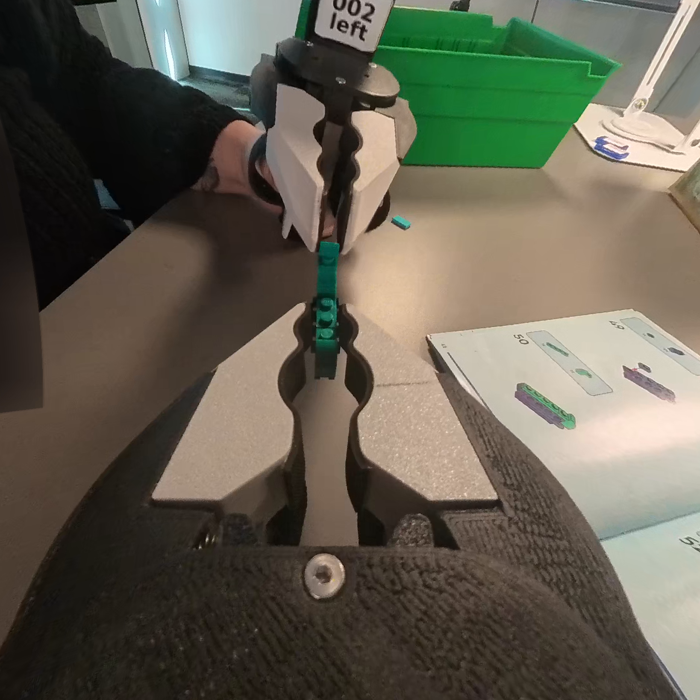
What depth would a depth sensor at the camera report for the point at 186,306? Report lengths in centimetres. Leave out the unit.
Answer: 21.6
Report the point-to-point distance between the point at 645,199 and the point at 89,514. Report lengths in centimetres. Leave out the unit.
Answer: 53.7
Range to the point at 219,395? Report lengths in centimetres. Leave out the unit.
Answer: 8.7
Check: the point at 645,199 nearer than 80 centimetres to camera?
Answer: Yep.
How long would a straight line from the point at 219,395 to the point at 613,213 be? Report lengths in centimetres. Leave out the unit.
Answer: 43.9
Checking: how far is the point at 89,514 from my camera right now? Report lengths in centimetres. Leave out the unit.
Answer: 6.0
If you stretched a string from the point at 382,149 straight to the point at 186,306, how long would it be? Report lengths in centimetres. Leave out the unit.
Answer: 15.0
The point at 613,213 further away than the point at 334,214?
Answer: Yep.
